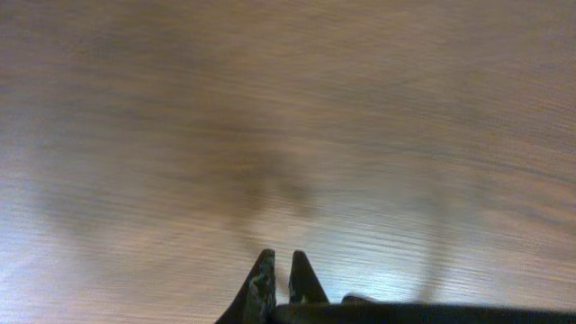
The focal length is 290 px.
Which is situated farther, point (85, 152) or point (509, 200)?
point (509, 200)

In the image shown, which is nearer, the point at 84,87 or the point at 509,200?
the point at 84,87

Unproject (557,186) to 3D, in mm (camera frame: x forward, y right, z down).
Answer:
(144, 134, 12)

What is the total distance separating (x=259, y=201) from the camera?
116 mm

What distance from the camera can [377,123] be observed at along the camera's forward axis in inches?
4.81

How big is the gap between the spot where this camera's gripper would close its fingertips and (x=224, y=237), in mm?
31

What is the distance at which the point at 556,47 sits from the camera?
0.444 feet

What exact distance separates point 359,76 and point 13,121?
0.124 metres

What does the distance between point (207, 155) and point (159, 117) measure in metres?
0.022

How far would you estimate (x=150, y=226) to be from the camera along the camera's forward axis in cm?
10.9

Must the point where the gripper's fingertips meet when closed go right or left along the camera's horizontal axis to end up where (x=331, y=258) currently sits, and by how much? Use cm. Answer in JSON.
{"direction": "right", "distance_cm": 1.9}

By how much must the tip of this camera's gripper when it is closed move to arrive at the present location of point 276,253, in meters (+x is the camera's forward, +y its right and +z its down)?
(0.025, -0.004, 0.003)

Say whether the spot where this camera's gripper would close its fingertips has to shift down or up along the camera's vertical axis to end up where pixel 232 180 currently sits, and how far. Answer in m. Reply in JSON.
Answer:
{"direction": "up", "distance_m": 0.027}

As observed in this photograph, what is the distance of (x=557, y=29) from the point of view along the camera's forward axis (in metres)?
0.134

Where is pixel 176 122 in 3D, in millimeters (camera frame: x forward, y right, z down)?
(107, -41, -15)

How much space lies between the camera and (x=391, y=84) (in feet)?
0.399

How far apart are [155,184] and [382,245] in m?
0.098

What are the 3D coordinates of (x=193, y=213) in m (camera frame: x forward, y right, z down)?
(0.111, -0.037, 0.019)

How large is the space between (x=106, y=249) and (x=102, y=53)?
70mm

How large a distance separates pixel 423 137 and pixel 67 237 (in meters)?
0.145

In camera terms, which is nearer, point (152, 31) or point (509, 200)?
point (152, 31)

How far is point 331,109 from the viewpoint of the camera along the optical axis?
0.118 m

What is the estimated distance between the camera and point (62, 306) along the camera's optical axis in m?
0.106

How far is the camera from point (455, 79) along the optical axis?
0.417ft

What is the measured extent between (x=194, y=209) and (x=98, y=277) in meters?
0.043
